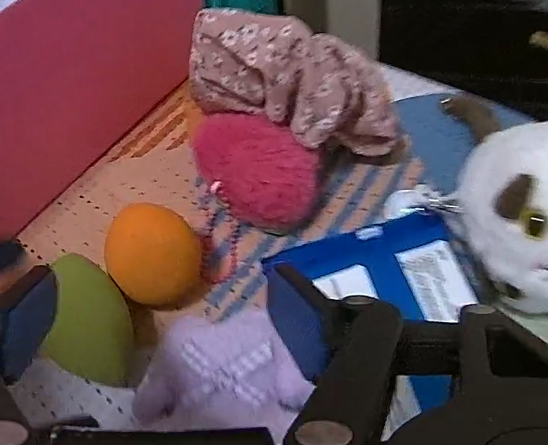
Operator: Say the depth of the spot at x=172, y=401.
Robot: 17.9 centimeters
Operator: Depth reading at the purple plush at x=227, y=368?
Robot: 18.2 centimeters
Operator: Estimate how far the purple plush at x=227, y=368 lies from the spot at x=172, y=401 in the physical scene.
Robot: 2.2 centimeters
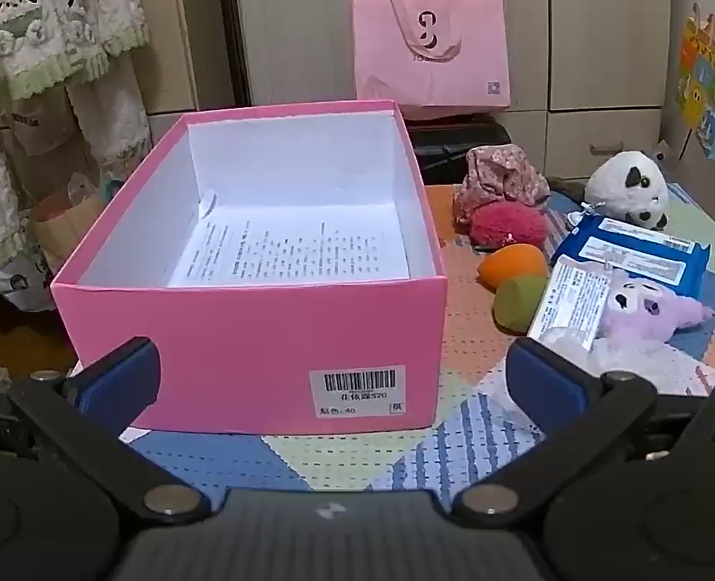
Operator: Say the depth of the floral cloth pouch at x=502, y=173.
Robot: 44.3 centimeters
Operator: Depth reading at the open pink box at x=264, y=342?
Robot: 26.5 centimeters
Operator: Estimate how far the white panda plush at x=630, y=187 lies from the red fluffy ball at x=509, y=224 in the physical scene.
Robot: 12.1 centimeters
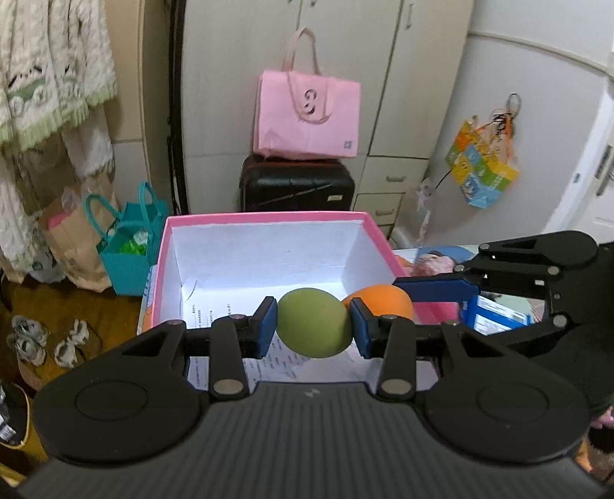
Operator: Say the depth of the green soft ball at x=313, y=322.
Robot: 14.8 centimeters
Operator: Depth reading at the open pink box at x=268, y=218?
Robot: 27.3 centimeters
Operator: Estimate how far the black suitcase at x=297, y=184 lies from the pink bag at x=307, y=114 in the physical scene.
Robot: 21.6 centimeters
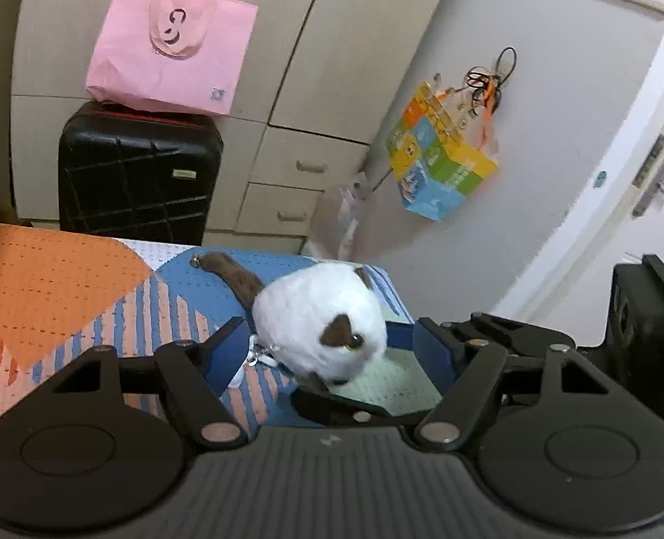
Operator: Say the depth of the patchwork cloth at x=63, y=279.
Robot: 20.3 centimeters
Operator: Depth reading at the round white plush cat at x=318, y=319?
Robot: 19.5 centimeters
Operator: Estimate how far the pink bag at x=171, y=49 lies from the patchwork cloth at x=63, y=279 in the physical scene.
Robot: 60.2 centimeters
